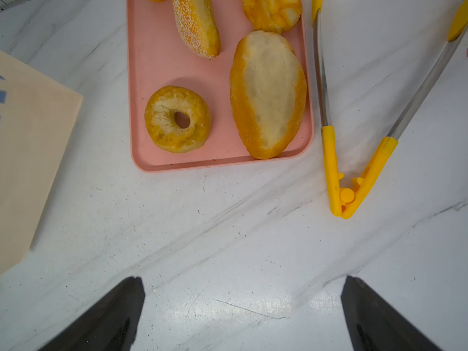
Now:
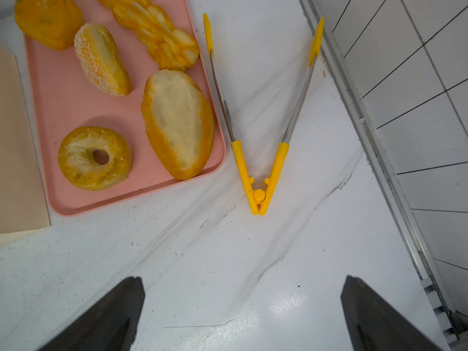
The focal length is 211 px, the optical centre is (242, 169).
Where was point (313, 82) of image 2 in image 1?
[448, 63]
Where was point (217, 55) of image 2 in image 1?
[320, 18]
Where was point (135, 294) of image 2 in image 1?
on the gripper
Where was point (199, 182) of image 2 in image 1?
[275, 165]
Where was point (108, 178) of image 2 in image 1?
[187, 143]
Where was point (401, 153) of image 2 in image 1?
out of view
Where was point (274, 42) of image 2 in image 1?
[400, 4]
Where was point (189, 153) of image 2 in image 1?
[275, 131]
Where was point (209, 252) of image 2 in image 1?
[274, 241]
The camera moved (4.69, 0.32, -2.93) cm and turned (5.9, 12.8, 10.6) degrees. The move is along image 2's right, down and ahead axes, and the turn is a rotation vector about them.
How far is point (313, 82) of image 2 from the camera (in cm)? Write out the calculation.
In image 1: (448, 63)
Lens distortion: small, but non-square pixels can throw off triangulation
Depth by eye ≈ 34.7 cm
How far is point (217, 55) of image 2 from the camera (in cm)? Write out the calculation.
In image 1: (320, 18)
Lens distortion: small, but non-square pixels can throw off triangulation
Depth by eye ≈ 35.3 cm
